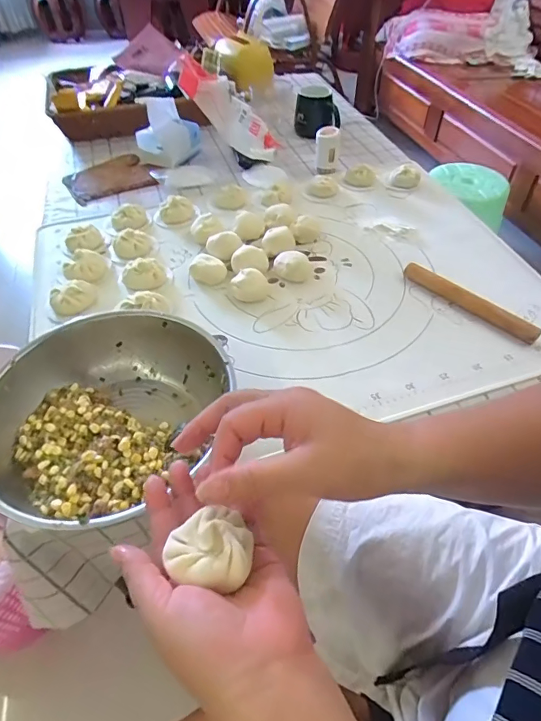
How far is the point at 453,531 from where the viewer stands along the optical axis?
39.0 centimetres

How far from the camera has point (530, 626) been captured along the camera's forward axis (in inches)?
10.40

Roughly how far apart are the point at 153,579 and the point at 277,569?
7.2 centimetres

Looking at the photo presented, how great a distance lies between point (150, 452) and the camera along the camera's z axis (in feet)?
1.496

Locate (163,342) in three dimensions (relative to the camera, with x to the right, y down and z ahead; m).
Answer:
(-0.136, -0.023, 0.563)

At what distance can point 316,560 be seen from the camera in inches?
15.86

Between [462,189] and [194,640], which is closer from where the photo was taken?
[194,640]

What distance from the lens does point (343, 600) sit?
0.399m

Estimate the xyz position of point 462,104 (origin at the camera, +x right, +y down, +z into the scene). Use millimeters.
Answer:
(666, -886, 1530)

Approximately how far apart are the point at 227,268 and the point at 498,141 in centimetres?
129.0

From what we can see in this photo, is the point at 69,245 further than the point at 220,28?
No

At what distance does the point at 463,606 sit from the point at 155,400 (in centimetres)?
38.9

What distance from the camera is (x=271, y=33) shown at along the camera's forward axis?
7.185 ft

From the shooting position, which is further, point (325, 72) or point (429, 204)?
point (325, 72)

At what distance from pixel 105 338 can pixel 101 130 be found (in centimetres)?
71.9

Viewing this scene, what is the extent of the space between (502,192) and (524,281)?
769mm

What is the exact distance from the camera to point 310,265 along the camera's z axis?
2.368ft

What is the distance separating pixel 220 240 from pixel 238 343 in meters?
0.208

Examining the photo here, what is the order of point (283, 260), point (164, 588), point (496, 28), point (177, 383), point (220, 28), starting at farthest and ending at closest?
point (220, 28) > point (496, 28) > point (283, 260) > point (177, 383) > point (164, 588)

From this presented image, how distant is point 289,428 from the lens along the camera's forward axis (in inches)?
9.80

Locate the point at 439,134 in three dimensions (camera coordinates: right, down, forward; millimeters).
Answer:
(654, -872, 1702)

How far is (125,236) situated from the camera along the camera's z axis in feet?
2.447

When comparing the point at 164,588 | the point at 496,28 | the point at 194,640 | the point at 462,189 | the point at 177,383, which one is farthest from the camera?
the point at 496,28
